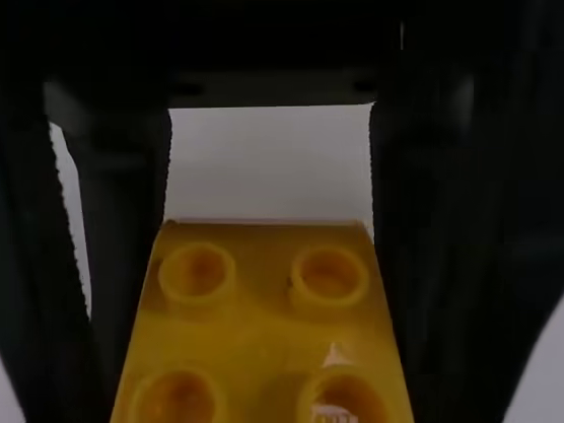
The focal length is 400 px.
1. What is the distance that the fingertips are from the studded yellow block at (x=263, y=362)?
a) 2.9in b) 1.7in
b)
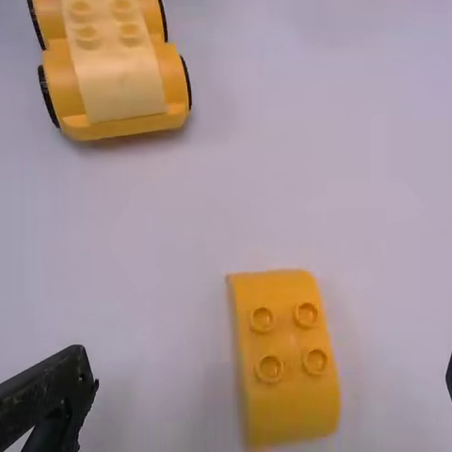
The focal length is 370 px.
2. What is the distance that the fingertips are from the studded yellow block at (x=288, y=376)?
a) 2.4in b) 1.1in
b)
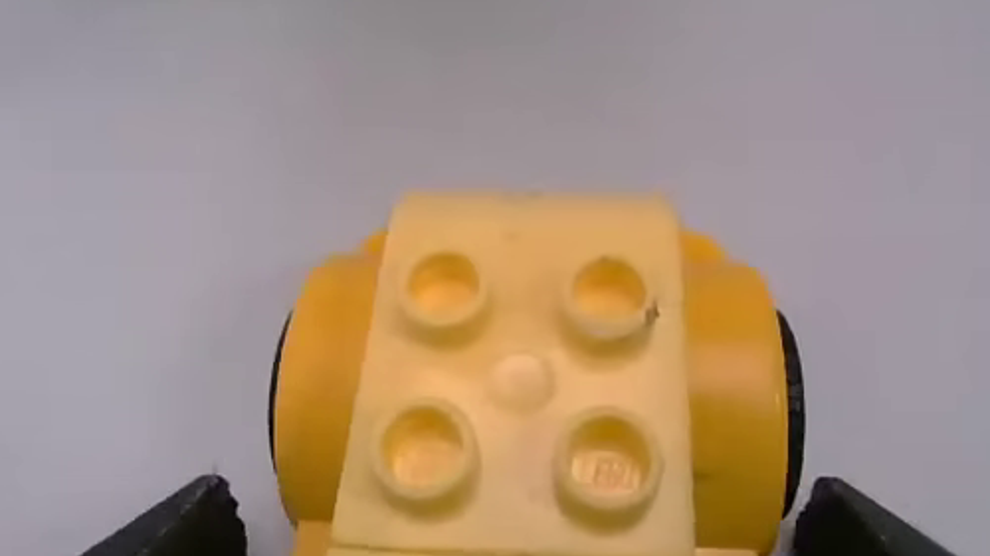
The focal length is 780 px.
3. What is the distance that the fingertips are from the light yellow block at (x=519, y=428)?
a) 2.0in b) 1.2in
b)
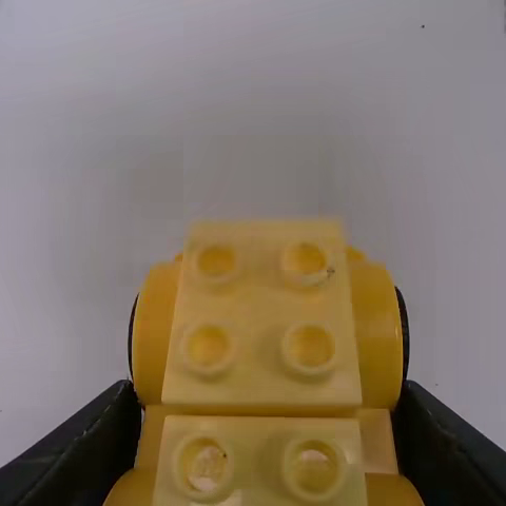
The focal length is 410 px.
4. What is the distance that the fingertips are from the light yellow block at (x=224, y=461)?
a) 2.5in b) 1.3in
b)
